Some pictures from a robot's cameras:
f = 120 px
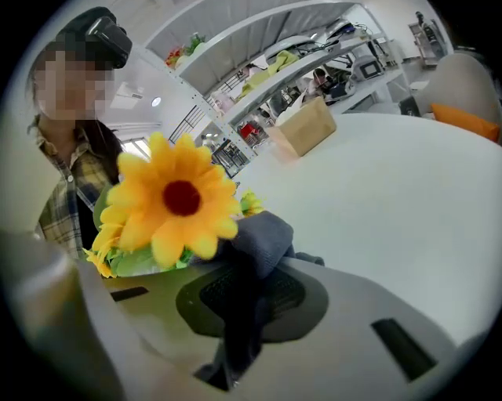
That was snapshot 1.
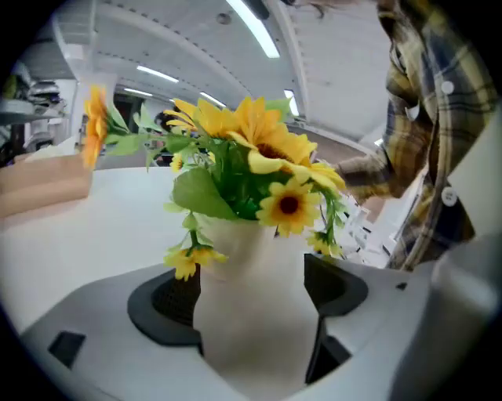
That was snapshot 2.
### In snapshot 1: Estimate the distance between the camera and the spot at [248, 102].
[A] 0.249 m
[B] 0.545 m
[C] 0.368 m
[B]

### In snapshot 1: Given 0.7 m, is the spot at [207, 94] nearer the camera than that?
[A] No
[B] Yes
[A]

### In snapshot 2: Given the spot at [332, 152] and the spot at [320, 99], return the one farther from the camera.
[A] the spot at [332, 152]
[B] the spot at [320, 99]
[A]

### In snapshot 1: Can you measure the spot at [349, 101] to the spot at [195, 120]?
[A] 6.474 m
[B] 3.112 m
[A]

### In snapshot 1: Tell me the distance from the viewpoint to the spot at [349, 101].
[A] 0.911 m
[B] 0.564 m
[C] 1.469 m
[B]

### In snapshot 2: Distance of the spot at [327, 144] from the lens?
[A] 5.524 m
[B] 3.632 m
[B]

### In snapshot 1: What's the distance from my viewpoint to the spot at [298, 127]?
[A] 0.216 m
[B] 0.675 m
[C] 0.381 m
[A]

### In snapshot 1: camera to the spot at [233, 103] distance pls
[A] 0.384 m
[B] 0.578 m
[B]

